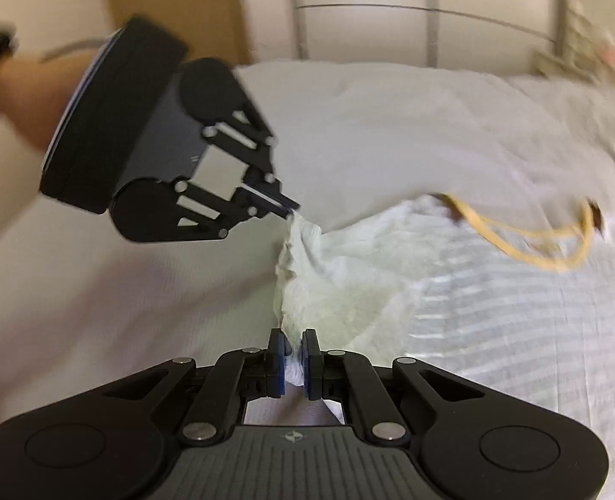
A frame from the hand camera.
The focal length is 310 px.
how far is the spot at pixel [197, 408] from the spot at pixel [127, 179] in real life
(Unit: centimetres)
around 11.8 cm
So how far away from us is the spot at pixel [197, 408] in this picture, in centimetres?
around 6.2 cm
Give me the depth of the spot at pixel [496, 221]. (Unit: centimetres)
around 34.6 cm
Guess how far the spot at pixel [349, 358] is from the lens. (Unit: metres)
around 0.096 m
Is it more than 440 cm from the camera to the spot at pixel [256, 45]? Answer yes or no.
no
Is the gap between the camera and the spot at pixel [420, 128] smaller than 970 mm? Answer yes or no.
yes
